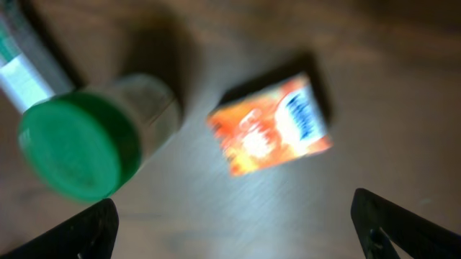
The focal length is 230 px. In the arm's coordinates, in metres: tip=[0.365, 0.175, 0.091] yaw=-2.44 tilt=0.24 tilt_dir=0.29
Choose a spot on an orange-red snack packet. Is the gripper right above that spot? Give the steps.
Orange-red snack packet: at (269, 128)
Where the gripper would land: (252, 143)
Offset right in the picture: about 0.011 m
Offset up in the picture: about 0.013 m
Picture right, in the arm's axes = (cos(yaw), sin(yaw)) = (cos(-2.44), sin(-2.44)) = (-0.764, -0.645)
Picture up, in the arm's axes = (-sin(yaw), cos(yaw)) = (0.645, -0.764)
Move = offset right * picture right + offset up * picture up = 0.011 * (-0.764, -0.645) + 0.013 * (0.645, -0.764) = (0.000, -0.017) m
New position = tip + move = (0.365, 0.175) + (0.000, -0.017) = (0.365, 0.158) m
Length of the move = sqrt(0.000^2 + (-0.017)^2) = 0.017 m
Lined up (within 0.02 m)? 0.017 < 0.02, so yes
